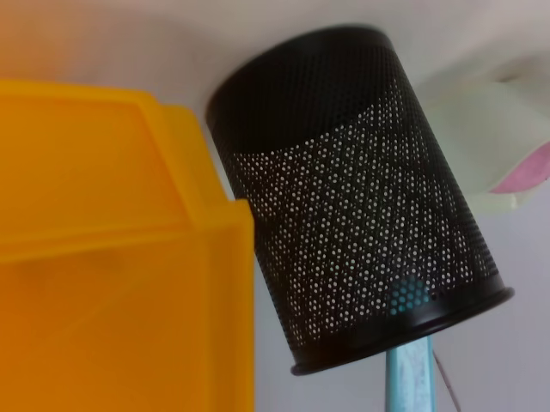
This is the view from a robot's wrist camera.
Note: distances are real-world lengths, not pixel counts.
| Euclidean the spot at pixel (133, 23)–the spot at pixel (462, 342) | 44.6 cm |
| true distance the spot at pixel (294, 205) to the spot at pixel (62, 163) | 8.4 cm |
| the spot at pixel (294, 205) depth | 17.1 cm |
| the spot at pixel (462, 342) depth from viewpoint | 49.2 cm |
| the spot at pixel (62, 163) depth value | 10.2 cm |
